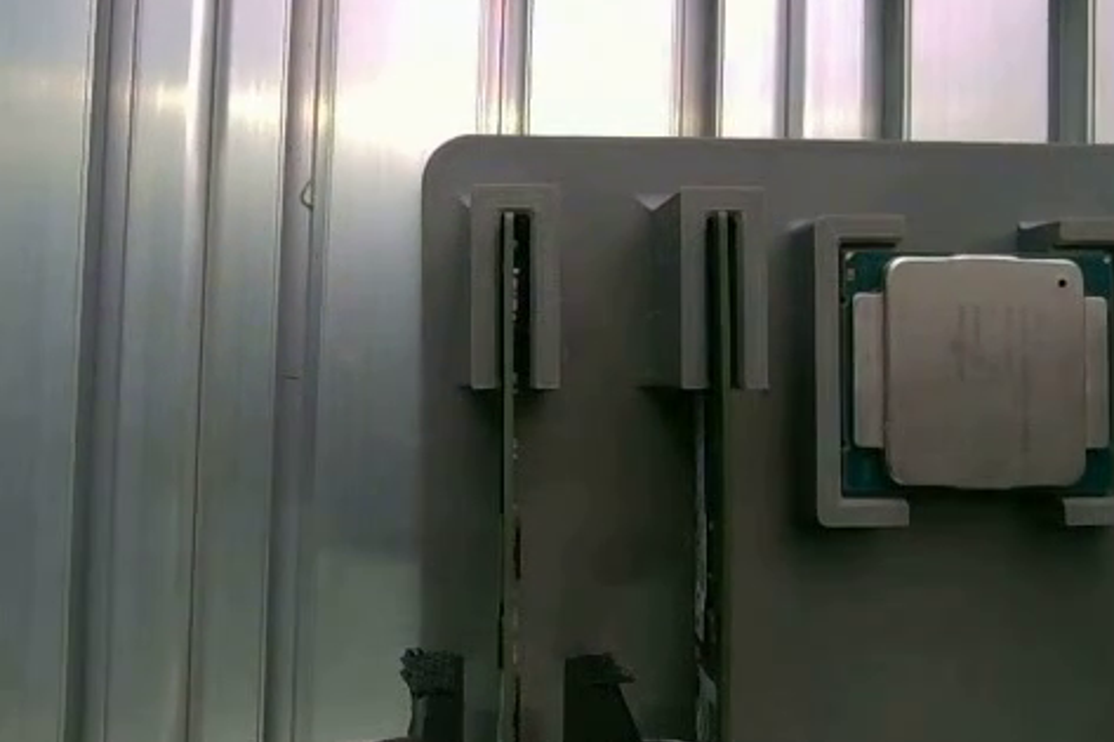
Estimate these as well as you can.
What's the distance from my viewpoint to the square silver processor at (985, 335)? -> 17 centimeters
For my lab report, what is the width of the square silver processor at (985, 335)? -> 4 centimeters
